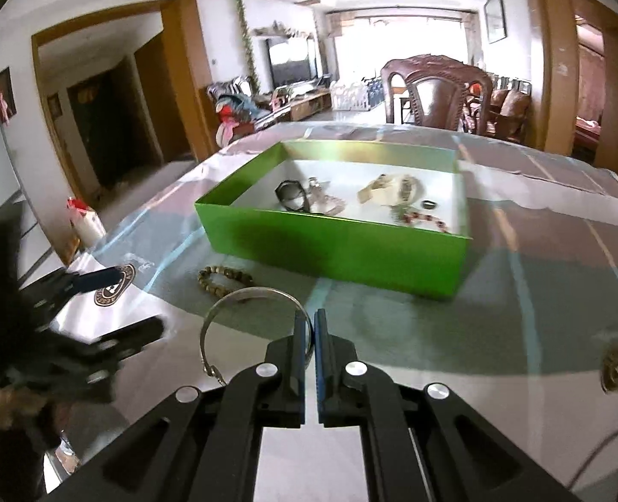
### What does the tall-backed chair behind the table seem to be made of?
Dark carved wood

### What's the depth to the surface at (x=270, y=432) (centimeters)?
~15.2 centimetres

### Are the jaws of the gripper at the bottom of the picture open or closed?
They are nearly closed, with only a narrow gap between the tips.

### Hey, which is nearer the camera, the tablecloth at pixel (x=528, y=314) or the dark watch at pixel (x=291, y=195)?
the tablecloth

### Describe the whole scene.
A gripper reaches over a table covered with a checked cloth, where an open green box holds watches and other small accessories. A metal bangle and a beaded bracelet lie in front of the box, and part of another gripper shows at the left. Behind the table is a home interior with wooden chairs, a television and a bright window.

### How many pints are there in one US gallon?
Eight pints

